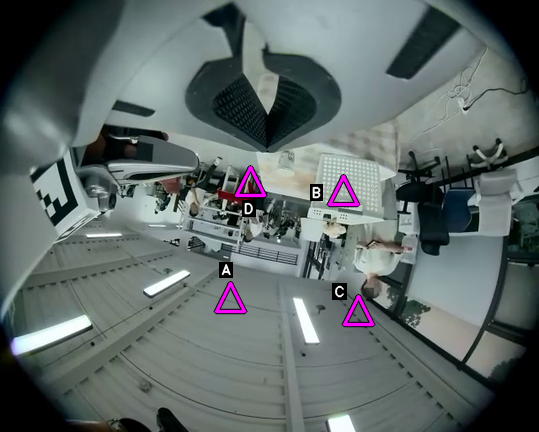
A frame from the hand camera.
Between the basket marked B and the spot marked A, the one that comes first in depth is the basket marked B.
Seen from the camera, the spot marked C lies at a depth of 2.21 metres.
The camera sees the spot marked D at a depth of 2.59 metres.
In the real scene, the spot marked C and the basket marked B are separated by 3.52 metres, point to point.
